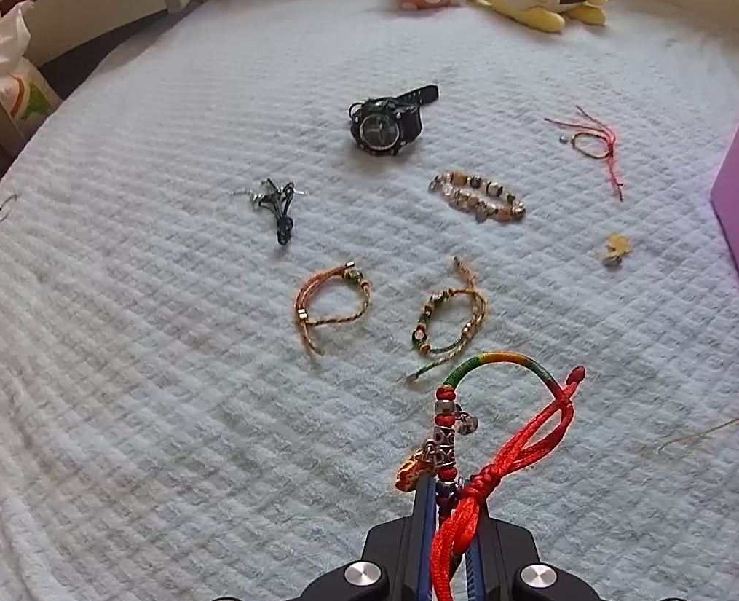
From the viewpoint of this photo, point (x=475, y=31) is 63 centimeters away.
Comparing how far point (x=521, y=78) and point (x=635, y=260) are from the camera, the farther is point (x=521, y=78).
The camera sees point (x=99, y=274) at a depth of 38 centimeters.
